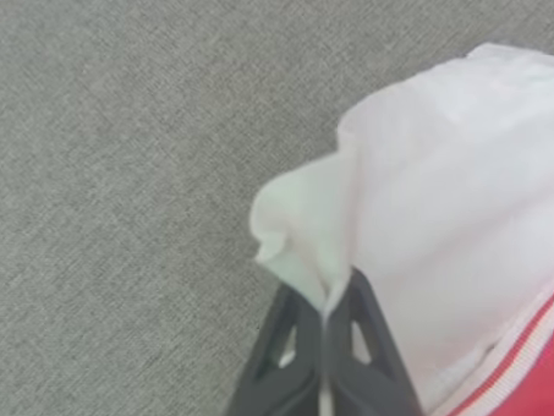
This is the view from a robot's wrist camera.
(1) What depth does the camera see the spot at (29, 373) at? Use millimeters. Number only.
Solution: 203
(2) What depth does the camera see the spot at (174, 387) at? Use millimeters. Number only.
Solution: 194
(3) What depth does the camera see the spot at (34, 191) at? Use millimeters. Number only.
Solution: 217
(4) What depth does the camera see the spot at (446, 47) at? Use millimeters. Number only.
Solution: 202
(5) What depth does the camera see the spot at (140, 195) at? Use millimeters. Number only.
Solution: 209
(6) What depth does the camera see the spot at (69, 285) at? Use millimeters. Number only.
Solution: 207
